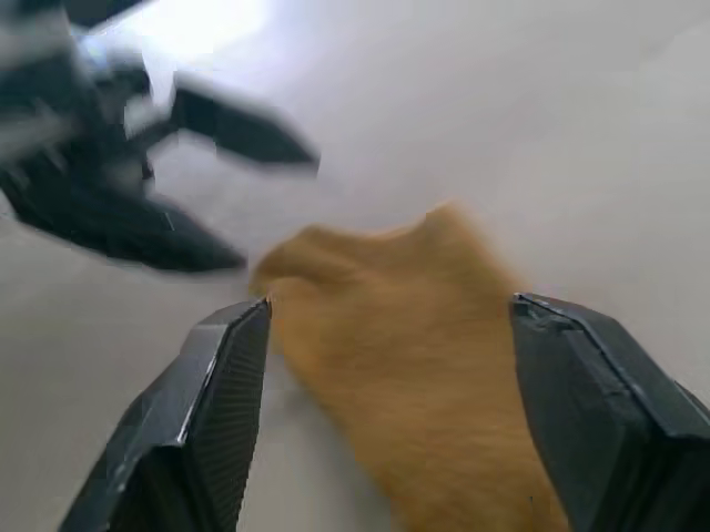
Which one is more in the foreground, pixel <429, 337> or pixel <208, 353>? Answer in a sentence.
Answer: Pixel <208, 353> is closer.
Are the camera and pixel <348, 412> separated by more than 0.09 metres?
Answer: yes
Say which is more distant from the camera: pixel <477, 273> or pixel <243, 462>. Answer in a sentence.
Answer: It would be pixel <477, 273>.
